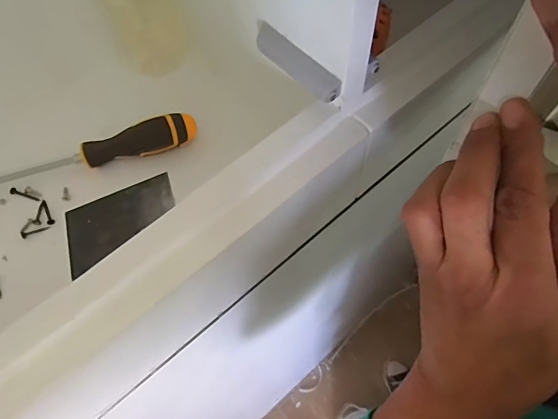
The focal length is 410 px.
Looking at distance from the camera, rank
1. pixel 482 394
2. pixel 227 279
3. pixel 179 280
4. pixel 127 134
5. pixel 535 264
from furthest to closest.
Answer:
pixel 127 134 > pixel 227 279 > pixel 179 280 > pixel 482 394 > pixel 535 264

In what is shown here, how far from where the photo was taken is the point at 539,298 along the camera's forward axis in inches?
7.48

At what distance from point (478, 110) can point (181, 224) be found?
0.604ft

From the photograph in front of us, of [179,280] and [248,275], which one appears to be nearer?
[179,280]

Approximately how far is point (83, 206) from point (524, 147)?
1.154 feet

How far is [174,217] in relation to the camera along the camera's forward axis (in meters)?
0.261

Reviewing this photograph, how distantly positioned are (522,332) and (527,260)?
37mm

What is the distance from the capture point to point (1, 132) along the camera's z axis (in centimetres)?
42.4

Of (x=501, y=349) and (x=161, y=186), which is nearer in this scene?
(x=501, y=349)

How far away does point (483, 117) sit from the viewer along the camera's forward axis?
0.211 metres

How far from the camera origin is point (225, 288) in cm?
33.7

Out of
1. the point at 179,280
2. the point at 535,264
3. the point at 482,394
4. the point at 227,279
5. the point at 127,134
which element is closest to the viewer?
the point at 535,264

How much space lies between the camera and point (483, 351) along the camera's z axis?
21.3cm

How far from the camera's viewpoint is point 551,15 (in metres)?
0.149

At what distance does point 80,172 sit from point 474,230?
1.138 ft

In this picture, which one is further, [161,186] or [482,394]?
[161,186]

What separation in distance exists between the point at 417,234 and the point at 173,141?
246 mm

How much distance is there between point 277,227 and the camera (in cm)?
35.4

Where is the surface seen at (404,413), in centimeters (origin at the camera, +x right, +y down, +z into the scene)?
(8.1, 13.1, 26.3)

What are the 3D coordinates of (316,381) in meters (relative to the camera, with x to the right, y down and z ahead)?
(0.129, 0.584, 1.393)

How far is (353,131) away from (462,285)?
13.8 centimetres

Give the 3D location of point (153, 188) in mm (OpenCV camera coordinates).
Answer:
(-116, -19, 380)

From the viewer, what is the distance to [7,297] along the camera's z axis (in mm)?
343
